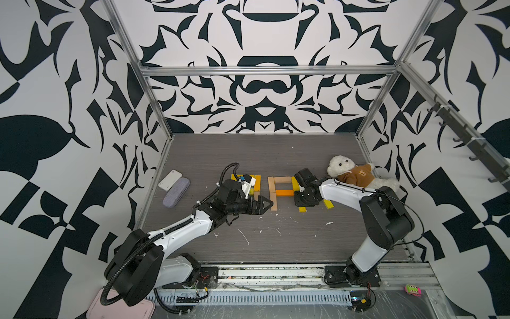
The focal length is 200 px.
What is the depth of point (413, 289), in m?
0.707
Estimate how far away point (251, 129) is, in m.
1.256
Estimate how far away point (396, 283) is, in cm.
74.8
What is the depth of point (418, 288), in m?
0.715
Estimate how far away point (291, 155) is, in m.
1.159
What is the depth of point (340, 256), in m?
0.808
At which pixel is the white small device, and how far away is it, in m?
(167, 183), 0.986 m
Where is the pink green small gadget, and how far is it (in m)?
(413, 289), 0.708 m
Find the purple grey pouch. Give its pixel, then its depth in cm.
(173, 196), 93.4 cm
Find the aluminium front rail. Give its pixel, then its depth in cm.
(424, 275), 78.1 cm
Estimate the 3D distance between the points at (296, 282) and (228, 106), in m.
0.891
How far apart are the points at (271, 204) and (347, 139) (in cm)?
74.8
